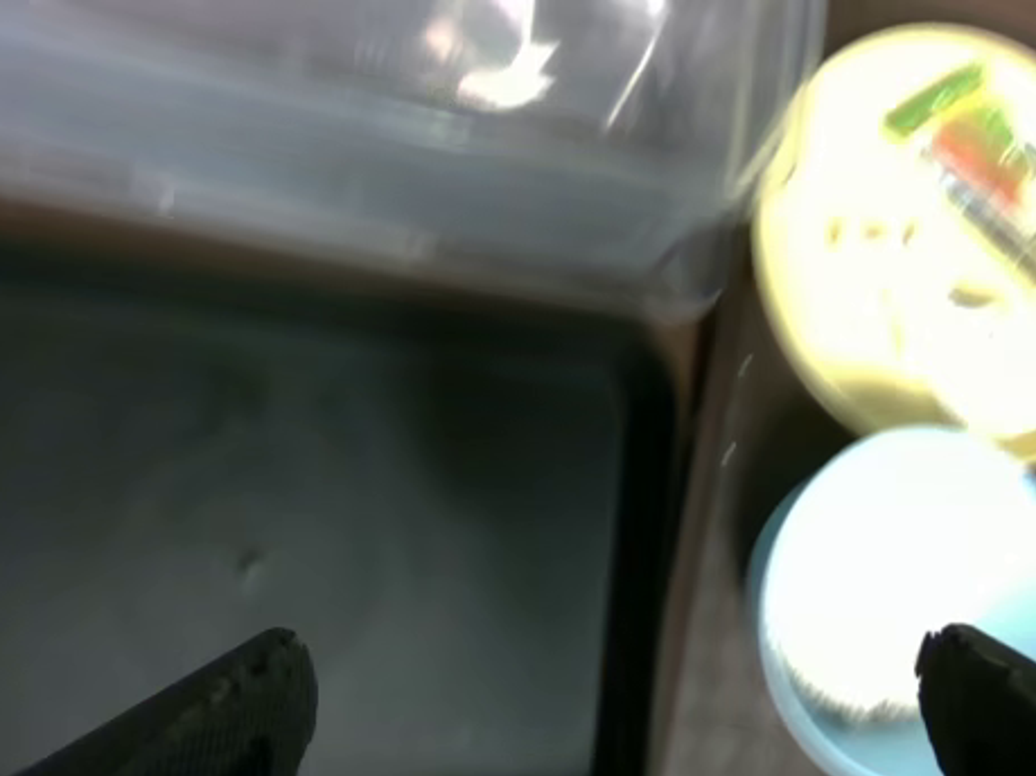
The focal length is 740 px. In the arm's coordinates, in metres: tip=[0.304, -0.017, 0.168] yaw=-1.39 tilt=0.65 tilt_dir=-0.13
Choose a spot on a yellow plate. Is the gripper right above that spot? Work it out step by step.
Yellow plate: at (845, 179)
Where the gripper would land: (499, 575)
Gap right in the image ≈ 0.138 m
Gap up in the image ≈ 0.164 m
Image right, in the arm's axes = (cos(yaw), sin(yaw)) = (cos(-1.39), sin(-1.39)) = (0.180, -0.984)
Image up, in the arm's axes = (-sin(yaw), cos(yaw)) = (0.984, 0.180)
Move = gap right × image right + gap up × image up = 0.138 × (0.180, -0.984) + 0.164 × (0.984, 0.180) = (0.186, -0.106) m
Goal = tip + move = (0.304, -0.017) + (0.186, -0.106) = (0.490, -0.123) m
Distance to move = √(0.186² + (-0.106)²) = 0.214 m
Lined up (within 0.02 m)? 0.214 ≥ 0.02, so no
